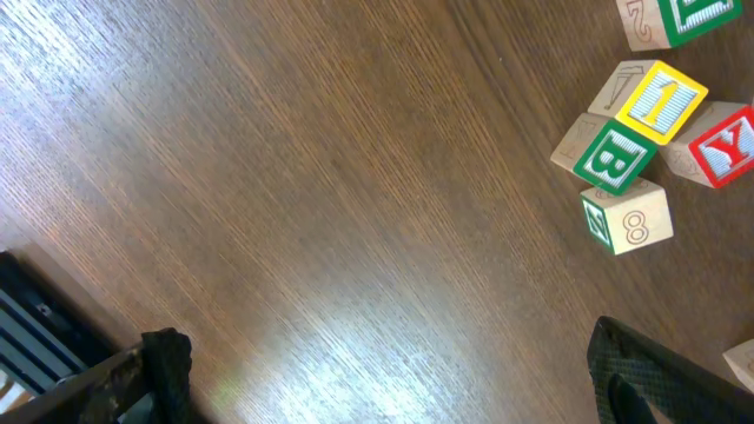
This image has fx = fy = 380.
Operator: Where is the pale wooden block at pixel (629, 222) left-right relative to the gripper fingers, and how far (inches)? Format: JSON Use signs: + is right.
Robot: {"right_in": 5.2}
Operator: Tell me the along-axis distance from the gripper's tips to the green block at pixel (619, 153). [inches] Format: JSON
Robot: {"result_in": 4.3}
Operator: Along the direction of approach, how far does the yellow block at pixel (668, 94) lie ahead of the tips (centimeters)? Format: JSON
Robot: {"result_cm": 11.2}
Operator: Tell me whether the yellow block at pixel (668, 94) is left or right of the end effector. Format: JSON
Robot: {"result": "right"}
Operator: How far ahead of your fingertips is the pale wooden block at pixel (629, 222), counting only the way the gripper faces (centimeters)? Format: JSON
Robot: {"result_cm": 10.5}
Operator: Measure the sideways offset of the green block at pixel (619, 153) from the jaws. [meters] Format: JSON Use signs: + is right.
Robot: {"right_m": 0.120}
